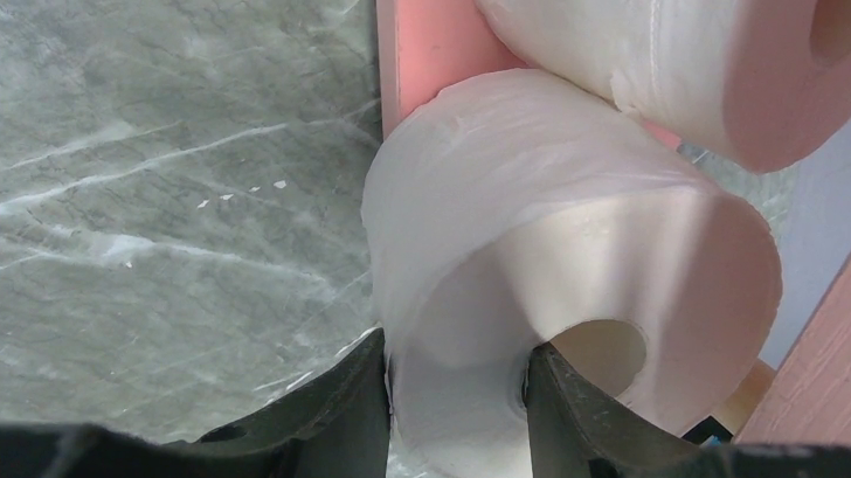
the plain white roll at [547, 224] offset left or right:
right by 2 cm
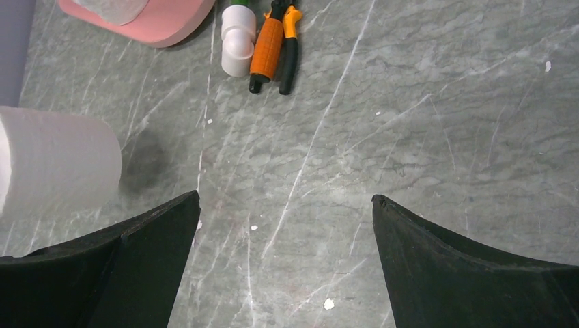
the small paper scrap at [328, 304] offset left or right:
right by 4 cm
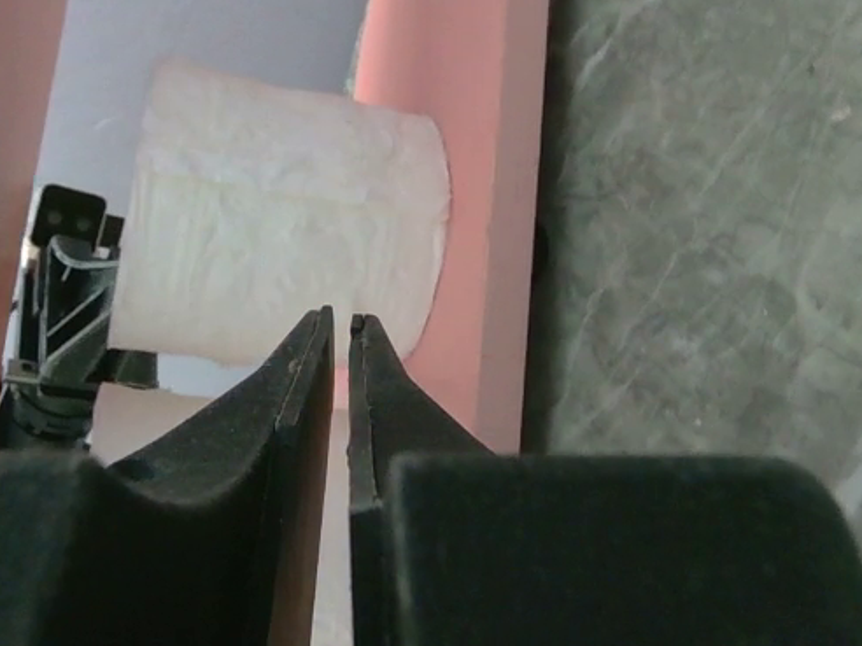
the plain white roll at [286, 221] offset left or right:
left by 2 cm
